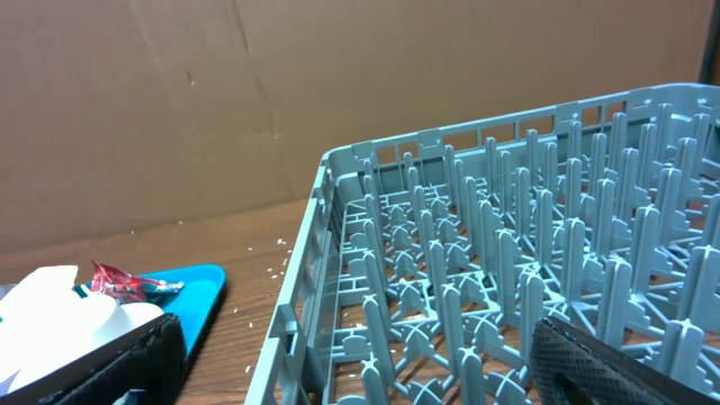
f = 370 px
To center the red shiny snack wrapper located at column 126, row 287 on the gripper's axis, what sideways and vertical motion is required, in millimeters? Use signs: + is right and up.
(-269, -194)
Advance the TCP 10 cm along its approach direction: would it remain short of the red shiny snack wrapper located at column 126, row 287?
Yes.
